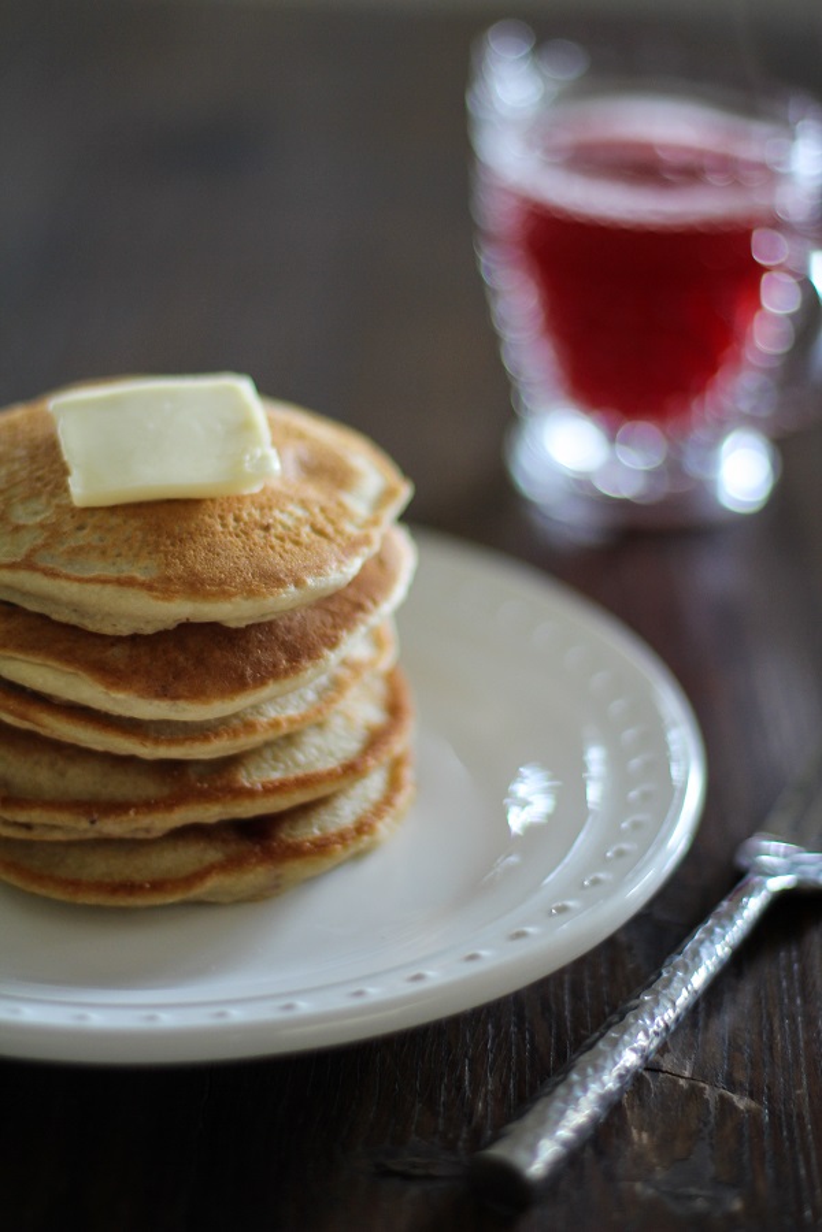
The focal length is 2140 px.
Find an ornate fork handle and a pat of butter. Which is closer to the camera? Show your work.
Ornate fork handle: pixel (621, 1050), depth: about 31.4 cm
Pat of butter: pixel (163, 438), depth: about 34.5 cm
Comparison: 31.4 < 34.5
Closer: ornate fork handle
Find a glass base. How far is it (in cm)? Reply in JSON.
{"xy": [639, 474], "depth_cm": 50.0}
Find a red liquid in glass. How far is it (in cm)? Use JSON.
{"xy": [643, 253], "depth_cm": 46.0}
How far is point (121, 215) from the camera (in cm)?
63.8
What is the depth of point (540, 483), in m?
0.50
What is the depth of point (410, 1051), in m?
0.33
